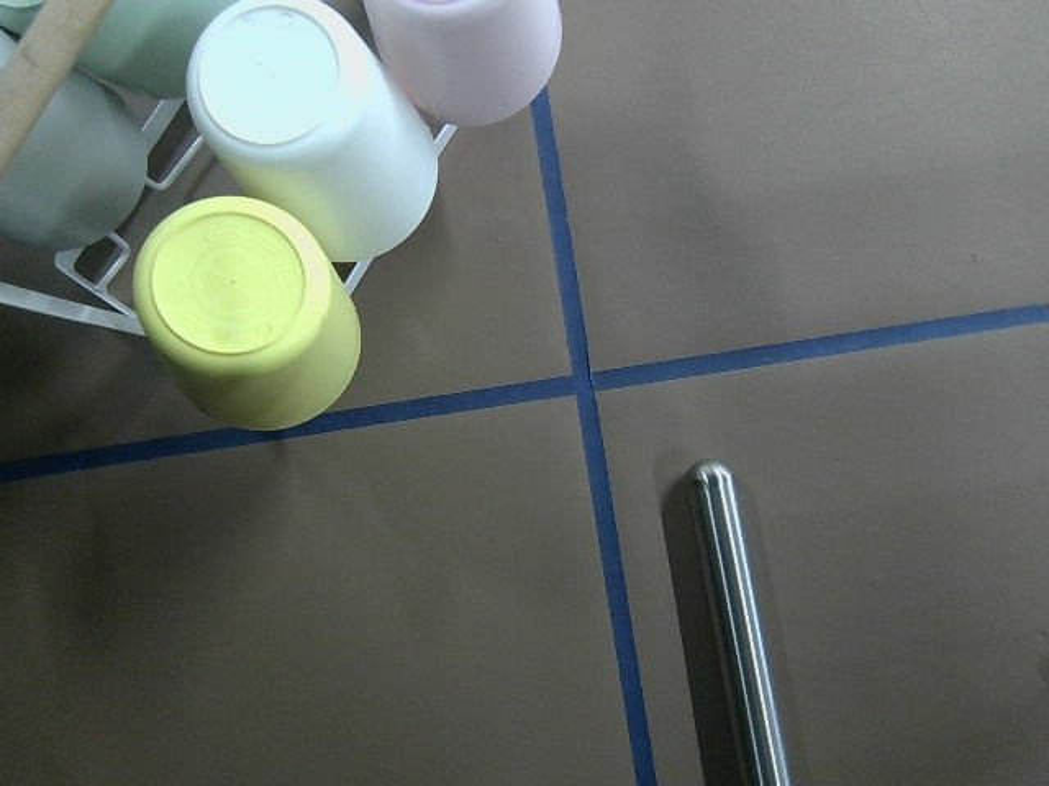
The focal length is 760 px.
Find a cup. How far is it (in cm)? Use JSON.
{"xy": [241, 302], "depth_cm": 22.8}
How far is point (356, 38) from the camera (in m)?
0.239
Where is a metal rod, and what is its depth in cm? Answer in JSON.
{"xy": [715, 483], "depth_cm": 36.2}
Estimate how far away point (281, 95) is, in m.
0.231
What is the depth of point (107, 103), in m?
0.296
